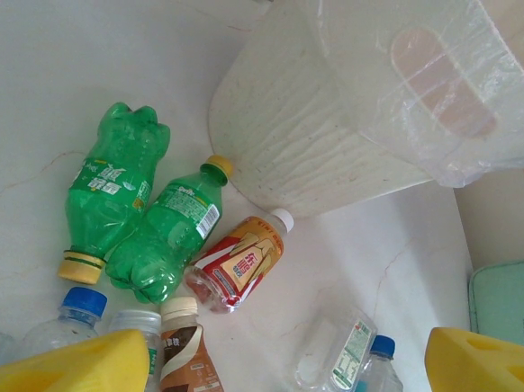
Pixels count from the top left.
**For someone standing behind the camera and looking the same way, is the blue-capped bottle at pixel 83,306 to their right or left?**
left

**If the gripper visits the blue-capped bottle at pixel 83,306 and then comes home, is the homeward part of the trip rightward as seen from the wrist camera?**
yes

**If this photo were mirrored horizontally, on which side of the gripper would the green bottle at pixel 109,193 appear, right or left?**
right

